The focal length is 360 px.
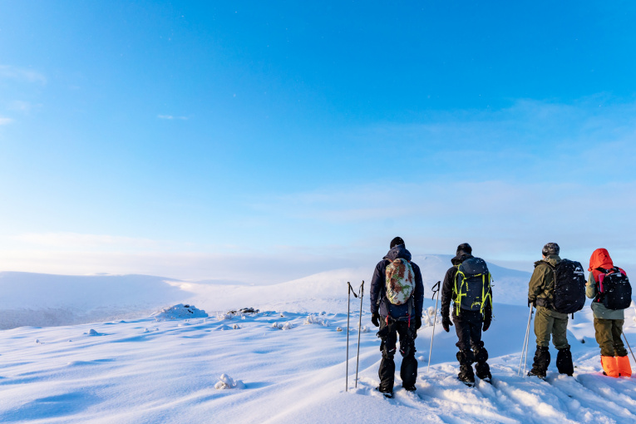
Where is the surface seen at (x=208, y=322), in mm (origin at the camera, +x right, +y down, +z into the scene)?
(-4350, 4571, 14805)

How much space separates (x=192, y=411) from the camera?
5129mm

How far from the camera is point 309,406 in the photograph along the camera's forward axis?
448 cm

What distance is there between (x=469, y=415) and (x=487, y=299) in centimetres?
184

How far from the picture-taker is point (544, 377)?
5.63m

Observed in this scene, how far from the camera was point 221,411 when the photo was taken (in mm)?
5040

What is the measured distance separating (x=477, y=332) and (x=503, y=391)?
90 cm

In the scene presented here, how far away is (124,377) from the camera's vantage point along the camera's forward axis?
23.0 ft

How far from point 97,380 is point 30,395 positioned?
114cm

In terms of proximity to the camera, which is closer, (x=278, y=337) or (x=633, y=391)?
(x=633, y=391)

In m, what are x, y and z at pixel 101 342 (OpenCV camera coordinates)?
(-6.19, 3.87, 10.79)

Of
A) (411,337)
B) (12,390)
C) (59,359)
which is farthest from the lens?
(59,359)

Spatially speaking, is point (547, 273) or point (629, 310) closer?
point (547, 273)

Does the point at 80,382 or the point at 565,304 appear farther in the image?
the point at 80,382

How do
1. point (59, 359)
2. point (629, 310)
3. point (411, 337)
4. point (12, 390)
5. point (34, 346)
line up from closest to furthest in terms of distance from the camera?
point (411, 337) → point (12, 390) → point (59, 359) → point (34, 346) → point (629, 310)

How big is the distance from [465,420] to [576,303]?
3144 mm

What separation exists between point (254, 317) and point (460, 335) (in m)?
12.5

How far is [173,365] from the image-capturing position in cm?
794

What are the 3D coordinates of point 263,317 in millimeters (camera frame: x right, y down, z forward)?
(-2403, 4892, 16413)

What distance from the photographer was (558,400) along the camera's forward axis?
15.1ft

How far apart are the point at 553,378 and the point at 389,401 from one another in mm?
3214

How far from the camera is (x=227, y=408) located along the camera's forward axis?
5176 mm

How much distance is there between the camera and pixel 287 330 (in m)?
12.6
